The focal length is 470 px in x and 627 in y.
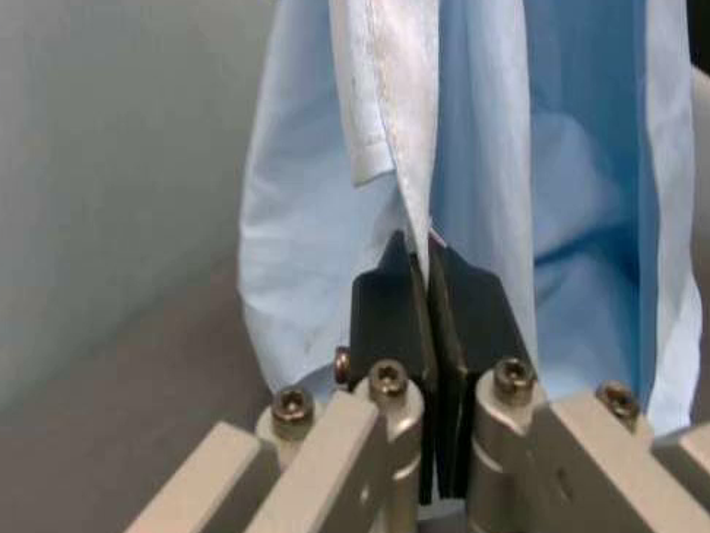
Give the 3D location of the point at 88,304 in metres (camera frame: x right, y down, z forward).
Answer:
(-0.251, 0.027, 0.452)

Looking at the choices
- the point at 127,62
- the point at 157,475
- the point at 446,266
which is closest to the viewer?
the point at 446,266

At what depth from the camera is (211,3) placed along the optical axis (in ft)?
1.637

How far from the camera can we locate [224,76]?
52.8 centimetres

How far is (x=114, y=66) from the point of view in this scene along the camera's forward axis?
0.432m

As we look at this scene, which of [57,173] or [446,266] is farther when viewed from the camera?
[57,173]

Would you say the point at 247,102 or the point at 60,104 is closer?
the point at 60,104

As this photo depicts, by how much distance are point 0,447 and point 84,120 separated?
0.682 ft

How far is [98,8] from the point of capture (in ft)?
1.354

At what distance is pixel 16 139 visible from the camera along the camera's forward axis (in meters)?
0.382

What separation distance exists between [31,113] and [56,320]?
137 millimetres

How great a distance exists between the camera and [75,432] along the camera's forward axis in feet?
1.156

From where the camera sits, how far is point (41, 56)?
0.386 metres

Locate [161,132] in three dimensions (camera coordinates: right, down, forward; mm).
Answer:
(-194, -101, 481)

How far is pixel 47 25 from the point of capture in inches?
15.13

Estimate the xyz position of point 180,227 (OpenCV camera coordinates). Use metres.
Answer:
(-0.188, -0.032, 0.517)

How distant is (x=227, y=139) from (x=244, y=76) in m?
0.059

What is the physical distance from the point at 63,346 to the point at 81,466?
146 millimetres

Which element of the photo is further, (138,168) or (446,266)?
(138,168)

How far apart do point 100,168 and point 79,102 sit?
46mm

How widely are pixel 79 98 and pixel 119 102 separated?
3.4 centimetres

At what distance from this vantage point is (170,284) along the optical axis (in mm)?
519

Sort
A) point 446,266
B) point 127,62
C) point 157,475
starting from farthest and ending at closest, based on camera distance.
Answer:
point 127,62, point 157,475, point 446,266
